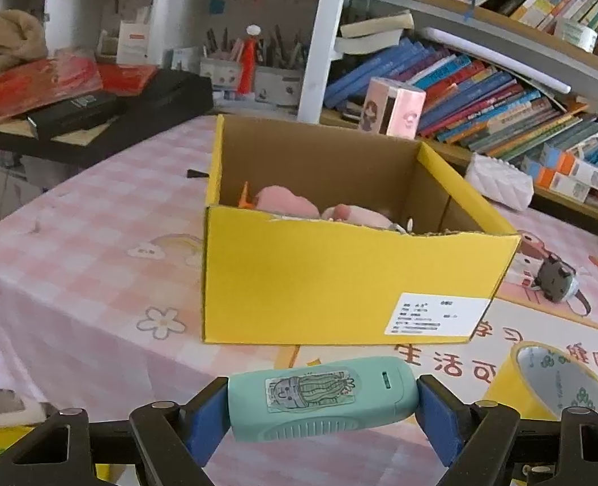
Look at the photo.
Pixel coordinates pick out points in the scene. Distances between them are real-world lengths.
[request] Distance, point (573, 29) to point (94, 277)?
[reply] about 80.2 cm
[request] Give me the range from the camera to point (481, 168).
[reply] about 66.0 cm
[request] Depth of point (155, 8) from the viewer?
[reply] about 81.1 cm
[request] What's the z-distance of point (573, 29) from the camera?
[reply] about 55.7 cm
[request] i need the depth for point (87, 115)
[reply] about 62.2 cm
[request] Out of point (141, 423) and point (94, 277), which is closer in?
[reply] point (141, 423)
